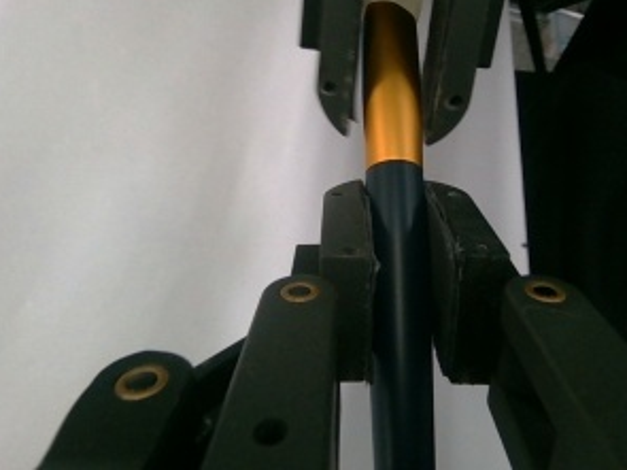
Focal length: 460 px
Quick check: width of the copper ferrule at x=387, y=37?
1.2cm

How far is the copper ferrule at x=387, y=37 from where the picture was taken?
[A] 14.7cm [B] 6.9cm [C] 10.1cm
C

